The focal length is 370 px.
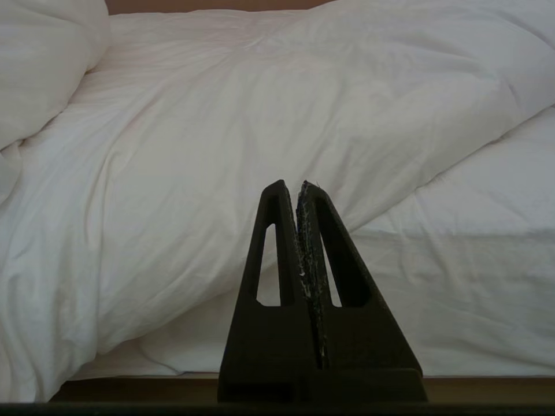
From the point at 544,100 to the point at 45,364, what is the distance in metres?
0.68

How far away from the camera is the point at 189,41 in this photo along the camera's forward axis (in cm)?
94.7

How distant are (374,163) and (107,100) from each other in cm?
37.8

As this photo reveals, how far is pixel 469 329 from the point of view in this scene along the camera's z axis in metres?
0.45

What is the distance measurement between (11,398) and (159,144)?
270mm

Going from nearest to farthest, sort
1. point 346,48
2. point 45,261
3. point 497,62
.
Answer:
1. point 45,261
2. point 497,62
3. point 346,48

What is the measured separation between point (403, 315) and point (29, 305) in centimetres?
38.5

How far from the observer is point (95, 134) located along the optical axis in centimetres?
40.4

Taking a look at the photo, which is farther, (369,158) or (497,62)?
(497,62)

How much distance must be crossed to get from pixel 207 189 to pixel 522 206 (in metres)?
0.34

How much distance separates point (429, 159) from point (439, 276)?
130mm

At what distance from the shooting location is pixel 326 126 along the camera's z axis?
39.7cm

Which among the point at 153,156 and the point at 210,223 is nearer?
the point at 210,223

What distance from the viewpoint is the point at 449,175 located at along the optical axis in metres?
0.44

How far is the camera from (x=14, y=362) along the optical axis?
0.32 meters

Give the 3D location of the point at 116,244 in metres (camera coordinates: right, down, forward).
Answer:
(-0.144, 0.033, 0.332)

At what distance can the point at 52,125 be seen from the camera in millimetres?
445

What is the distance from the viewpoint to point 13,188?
1.248 ft

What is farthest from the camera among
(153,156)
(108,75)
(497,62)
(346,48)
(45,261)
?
(108,75)

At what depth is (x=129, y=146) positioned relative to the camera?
15.24 inches

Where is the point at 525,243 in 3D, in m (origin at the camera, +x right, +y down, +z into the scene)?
(0.266, 0.038, 0.405)

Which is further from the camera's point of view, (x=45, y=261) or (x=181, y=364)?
(x=181, y=364)

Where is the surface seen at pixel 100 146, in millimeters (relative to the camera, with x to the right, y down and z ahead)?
(-185, -64, 386)
